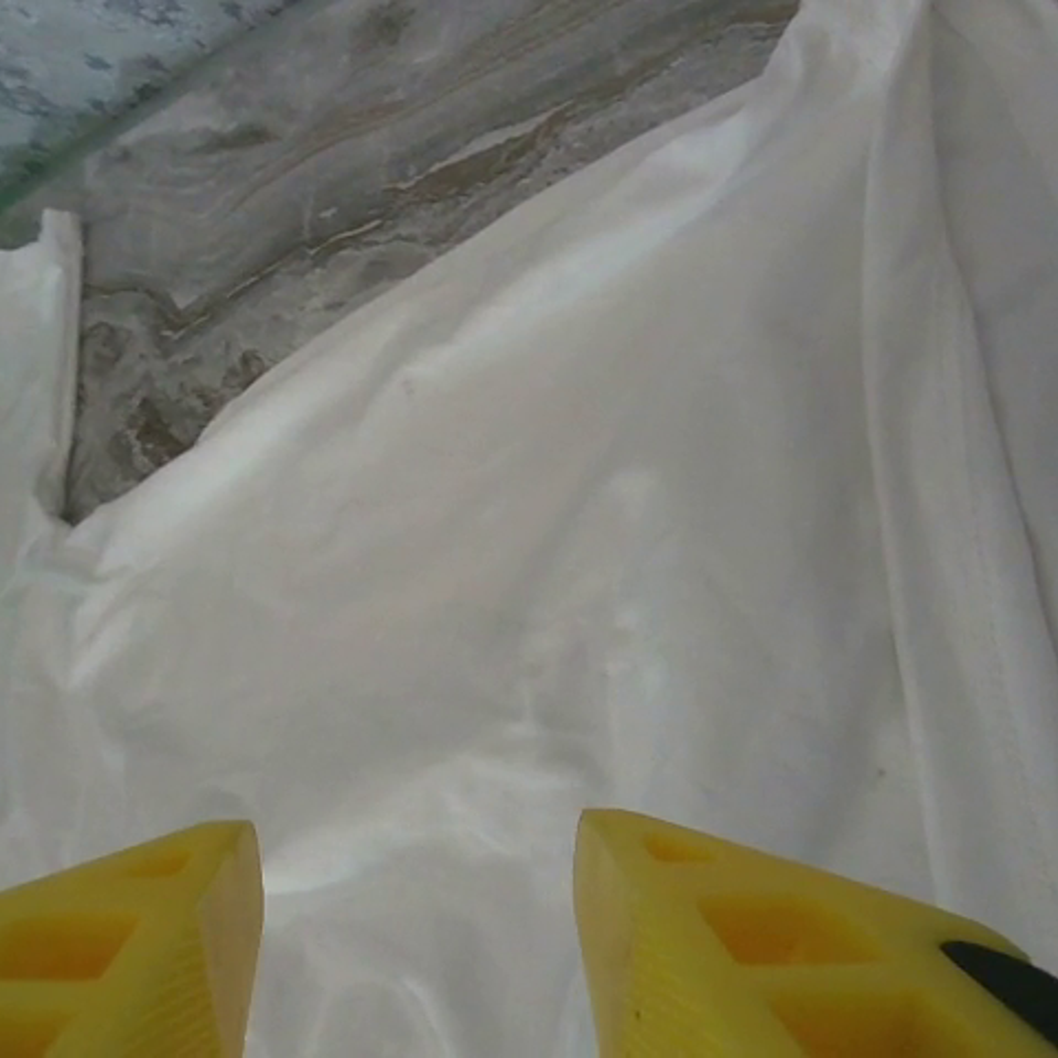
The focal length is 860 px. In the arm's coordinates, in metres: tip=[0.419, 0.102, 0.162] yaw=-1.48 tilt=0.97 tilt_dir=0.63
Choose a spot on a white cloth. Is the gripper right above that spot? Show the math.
White cloth: pixel (693, 505)
Spot straight below the gripper: (777, 839)
Offset right in the image: about -0.008 m
Offset up in the image: about 0.085 m
Image right, in the arm's axes = (cos(yaw), sin(yaw)) = (cos(-1.48), sin(-1.48)) = (0.091, -0.996)
Image up, in the arm's axes = (-sin(yaw), cos(yaw)) = (0.996, 0.091)
Move = offset right * image right + offset up * image up = -0.008 * (0.091, -0.996) + 0.085 * (0.996, 0.091) = (0.084, 0.016) m
Goal = tip + move = (0.419, 0.102) + (0.084, 0.016) = (0.503, 0.118) m
Distance to move = sqrt(0.084^2 + 0.016^2) = 0.086 m
Lined up (within 0.02 m)? 0.086 >= 0.02, so no
